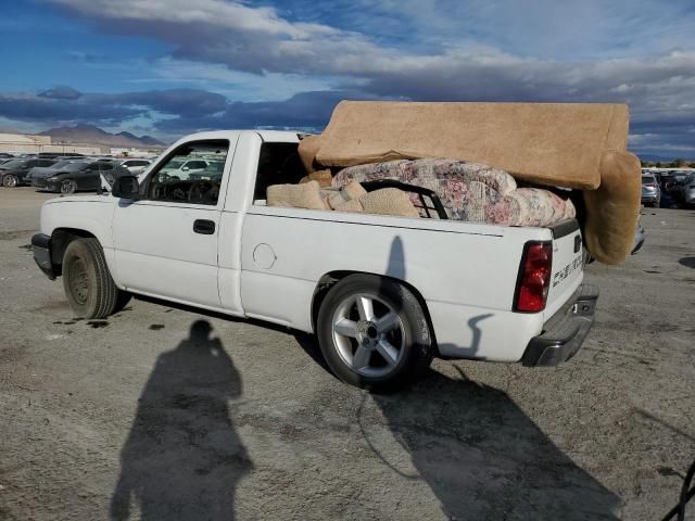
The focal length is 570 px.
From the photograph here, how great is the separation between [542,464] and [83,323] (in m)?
4.42

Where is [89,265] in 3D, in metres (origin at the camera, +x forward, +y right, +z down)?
(5.56, -2.50, 0.05)

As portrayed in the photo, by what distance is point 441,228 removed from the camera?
3.65m

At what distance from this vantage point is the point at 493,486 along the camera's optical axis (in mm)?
3021

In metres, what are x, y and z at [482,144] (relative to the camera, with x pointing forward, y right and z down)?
(4.50, 1.06, -0.91)

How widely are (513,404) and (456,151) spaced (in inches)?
77.4

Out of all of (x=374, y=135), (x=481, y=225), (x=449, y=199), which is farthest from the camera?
(x=374, y=135)

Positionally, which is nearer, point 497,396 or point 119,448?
point 119,448

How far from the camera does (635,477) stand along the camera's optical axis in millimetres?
3133

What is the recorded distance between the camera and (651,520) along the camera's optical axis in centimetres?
276

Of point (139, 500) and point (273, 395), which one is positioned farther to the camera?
point (273, 395)

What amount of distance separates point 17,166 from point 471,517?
107ft

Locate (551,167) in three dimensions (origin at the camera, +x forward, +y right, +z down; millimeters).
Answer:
(4172, 1479, -675)

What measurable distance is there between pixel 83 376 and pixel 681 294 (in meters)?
7.17

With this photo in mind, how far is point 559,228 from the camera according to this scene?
152 inches

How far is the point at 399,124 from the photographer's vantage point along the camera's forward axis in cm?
496

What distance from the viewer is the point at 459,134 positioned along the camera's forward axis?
4.64 metres

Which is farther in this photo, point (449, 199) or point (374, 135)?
point (374, 135)

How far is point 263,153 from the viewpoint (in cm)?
481

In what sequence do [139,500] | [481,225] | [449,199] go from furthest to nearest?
[449,199]
[481,225]
[139,500]

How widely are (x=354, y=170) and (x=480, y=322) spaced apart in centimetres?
186

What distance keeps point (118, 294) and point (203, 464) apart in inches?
123

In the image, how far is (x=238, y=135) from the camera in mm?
4793
